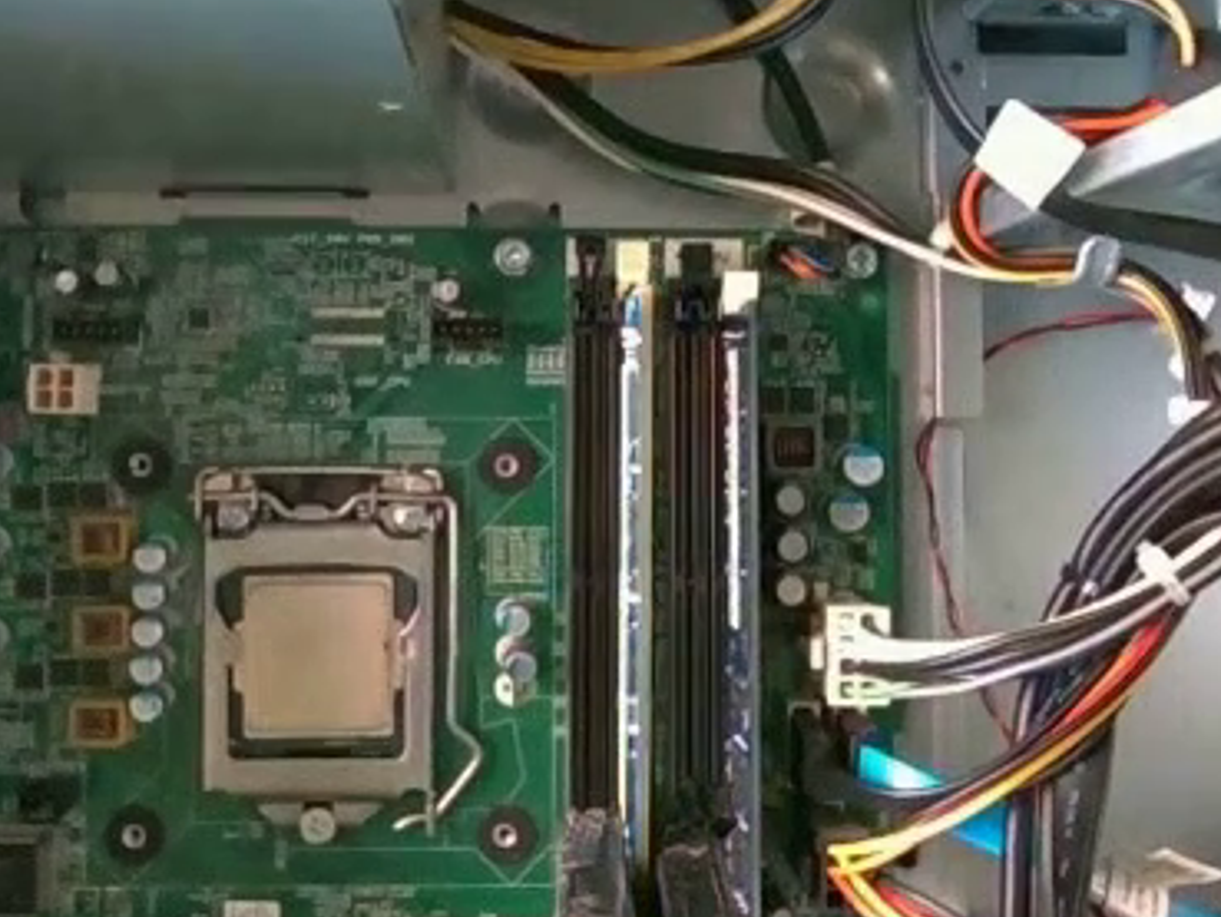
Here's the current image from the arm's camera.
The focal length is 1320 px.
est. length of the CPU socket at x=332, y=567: 7cm
